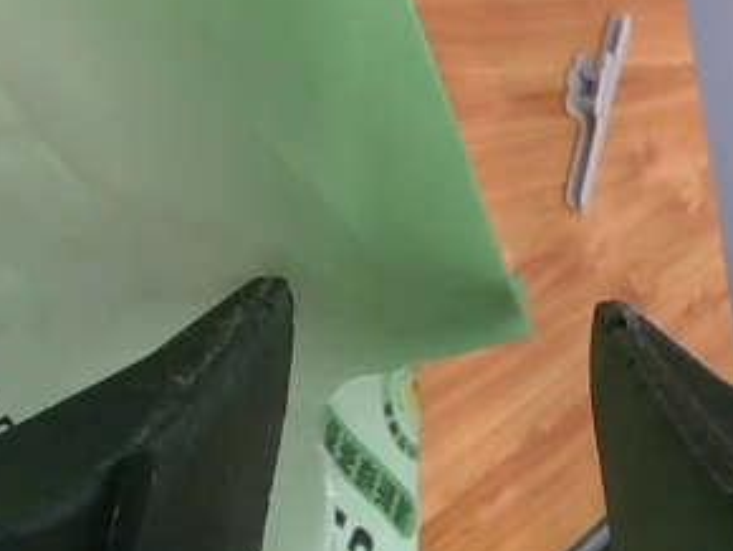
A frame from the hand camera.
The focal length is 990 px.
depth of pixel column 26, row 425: 9.5 cm
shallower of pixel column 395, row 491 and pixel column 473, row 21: Pixel column 395, row 491
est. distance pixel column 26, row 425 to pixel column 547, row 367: 49.0 cm
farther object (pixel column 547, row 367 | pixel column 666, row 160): Pixel column 666, row 160
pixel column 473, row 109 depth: 52.1 cm
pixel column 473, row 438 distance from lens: 51.1 cm
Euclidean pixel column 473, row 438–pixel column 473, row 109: 17.2 cm
